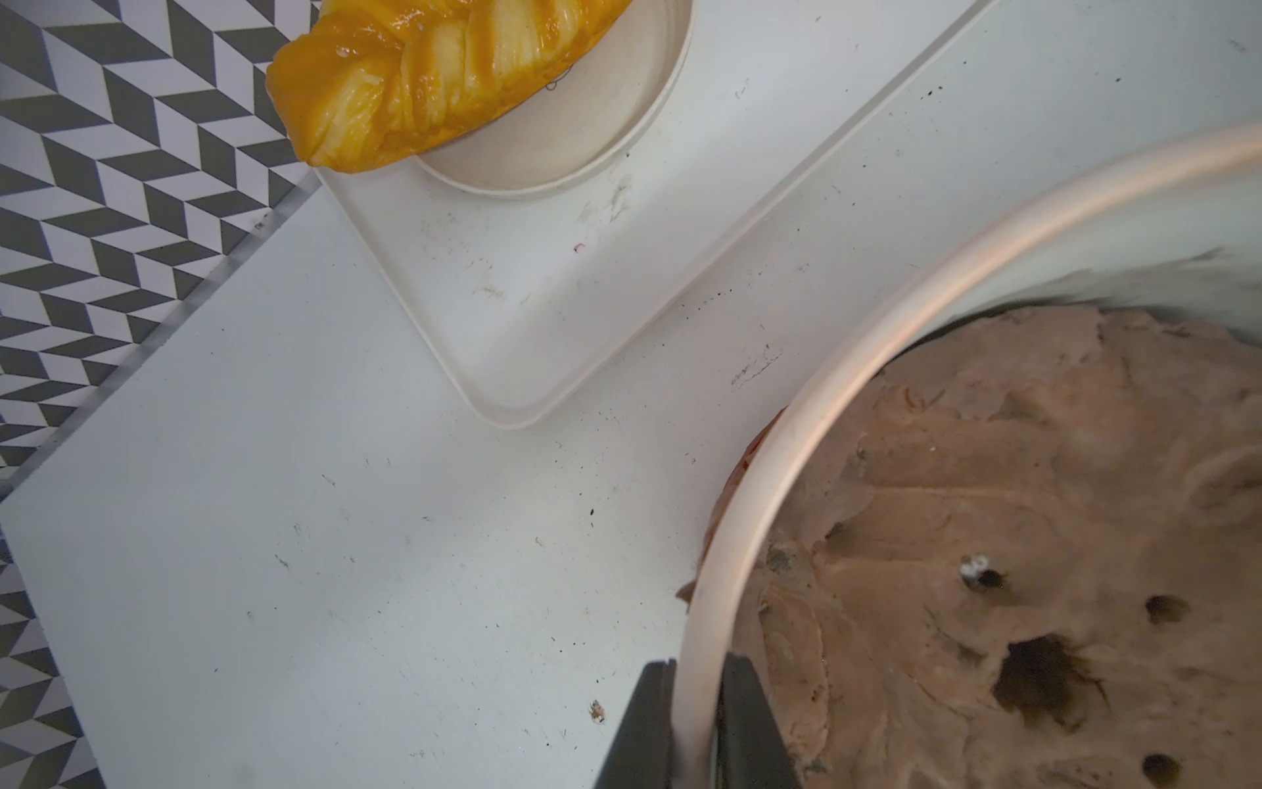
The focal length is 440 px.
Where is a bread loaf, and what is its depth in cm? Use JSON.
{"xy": [424, 76], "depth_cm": 20.2}
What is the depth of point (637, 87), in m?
0.232
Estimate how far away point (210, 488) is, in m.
0.281
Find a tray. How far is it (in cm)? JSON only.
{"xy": [546, 307], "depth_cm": 23.6}
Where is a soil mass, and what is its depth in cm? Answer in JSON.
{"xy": [1024, 478], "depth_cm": 10.8}
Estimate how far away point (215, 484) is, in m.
0.280
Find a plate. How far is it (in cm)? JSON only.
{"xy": [614, 136], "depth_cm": 23.2}
